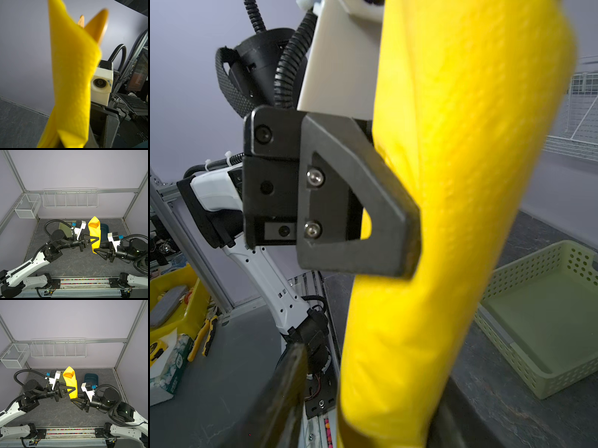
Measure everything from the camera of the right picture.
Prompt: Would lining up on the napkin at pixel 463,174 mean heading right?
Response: yes

